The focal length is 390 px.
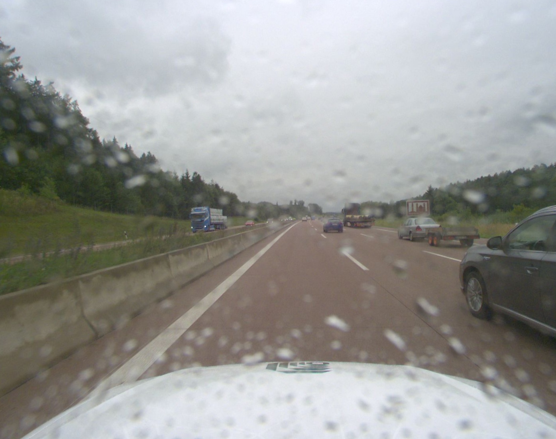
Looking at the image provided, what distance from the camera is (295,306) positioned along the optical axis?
6.77m

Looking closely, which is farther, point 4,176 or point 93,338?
point 4,176

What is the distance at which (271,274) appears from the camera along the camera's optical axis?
10569 mm

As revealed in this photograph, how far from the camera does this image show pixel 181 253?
9.53 m

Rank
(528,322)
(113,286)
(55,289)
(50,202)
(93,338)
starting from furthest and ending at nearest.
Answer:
(50,202) → (113,286) → (93,338) → (55,289) → (528,322)

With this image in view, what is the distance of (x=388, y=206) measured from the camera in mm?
51119

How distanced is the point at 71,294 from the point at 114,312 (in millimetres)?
960

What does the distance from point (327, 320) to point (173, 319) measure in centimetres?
236

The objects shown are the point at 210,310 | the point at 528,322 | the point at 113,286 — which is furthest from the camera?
the point at 210,310

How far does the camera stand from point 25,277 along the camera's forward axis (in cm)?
457

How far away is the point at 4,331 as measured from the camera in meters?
3.81

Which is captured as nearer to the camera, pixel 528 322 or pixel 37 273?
pixel 528 322

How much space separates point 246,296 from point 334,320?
7.75 feet

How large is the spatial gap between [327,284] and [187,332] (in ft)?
13.9

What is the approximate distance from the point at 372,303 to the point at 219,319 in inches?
105

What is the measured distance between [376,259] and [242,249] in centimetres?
681

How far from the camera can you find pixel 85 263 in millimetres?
6093

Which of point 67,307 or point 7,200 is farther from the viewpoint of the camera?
point 7,200

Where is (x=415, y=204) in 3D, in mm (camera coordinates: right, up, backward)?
(18140, 1964, -50121)

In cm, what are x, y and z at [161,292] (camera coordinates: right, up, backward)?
(-223, -138, -757)

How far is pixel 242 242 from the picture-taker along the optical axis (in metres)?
19.2

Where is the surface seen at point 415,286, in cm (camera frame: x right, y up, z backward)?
(301, -144, -835)

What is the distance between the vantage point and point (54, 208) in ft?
173
